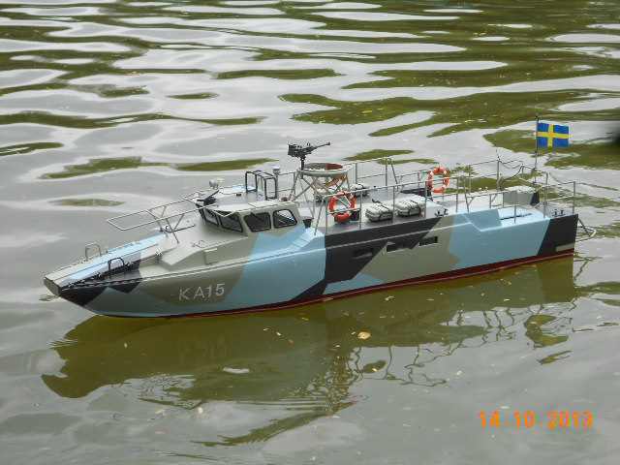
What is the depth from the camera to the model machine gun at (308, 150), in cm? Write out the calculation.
Edges: (288, 147), (330, 144)
Real size parallel to the image plane ≈ 9.2 cm
Size in the image = sqrt((330 - 288)^2 + (147 - 144)^2) = 42 px
Focal length ≈ 1360 px
Depth = focal length * real size / size in the image = 1360 * 9.2 / 42 = 297.9 cm
